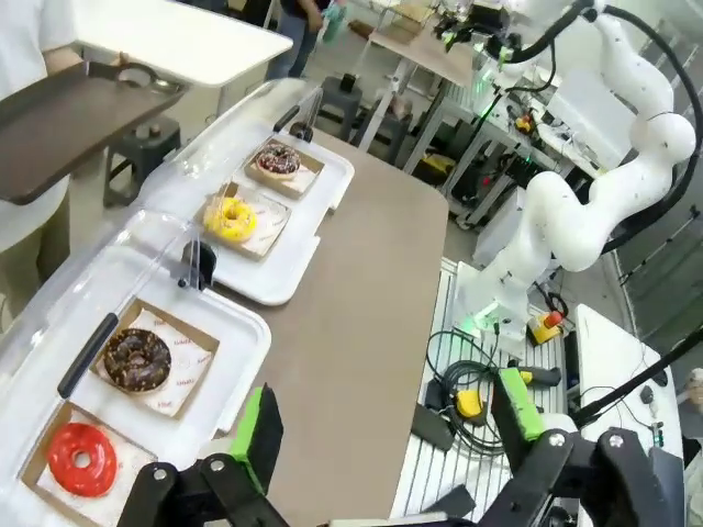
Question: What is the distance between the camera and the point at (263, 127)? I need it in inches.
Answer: 23.1 inches

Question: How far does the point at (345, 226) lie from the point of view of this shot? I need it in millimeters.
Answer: 807 millimeters

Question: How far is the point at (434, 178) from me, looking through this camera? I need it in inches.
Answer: 102.4 inches

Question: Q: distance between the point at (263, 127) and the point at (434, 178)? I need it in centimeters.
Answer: 217.1 centimeters

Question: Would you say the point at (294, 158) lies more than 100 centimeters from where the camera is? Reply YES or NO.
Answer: NO

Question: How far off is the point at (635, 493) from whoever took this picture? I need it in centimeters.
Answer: 6.1 centimeters

